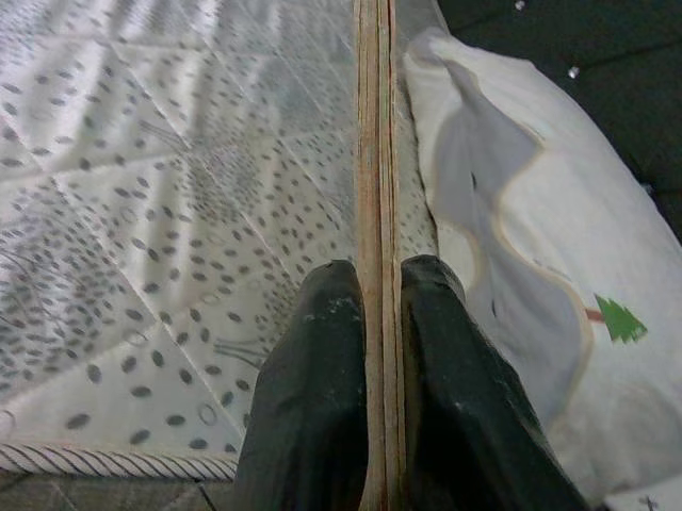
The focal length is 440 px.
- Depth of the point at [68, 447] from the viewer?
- 0.181 metres
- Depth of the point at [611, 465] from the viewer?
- 0.336 metres
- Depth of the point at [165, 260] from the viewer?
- 0.254 metres
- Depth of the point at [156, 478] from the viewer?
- 0.198 metres
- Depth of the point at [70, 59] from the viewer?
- 0.286 metres
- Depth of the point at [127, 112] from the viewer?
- 0.293 metres
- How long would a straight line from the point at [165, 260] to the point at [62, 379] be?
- 0.084 metres
